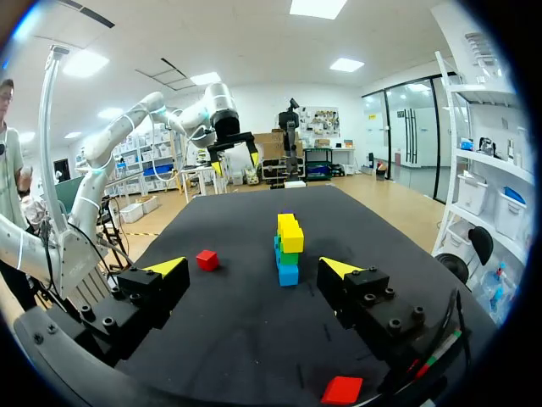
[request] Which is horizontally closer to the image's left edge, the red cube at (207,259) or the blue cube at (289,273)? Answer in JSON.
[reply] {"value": "the red cube"}
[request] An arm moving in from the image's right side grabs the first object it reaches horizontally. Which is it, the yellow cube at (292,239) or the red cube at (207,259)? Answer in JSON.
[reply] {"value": "the yellow cube"}
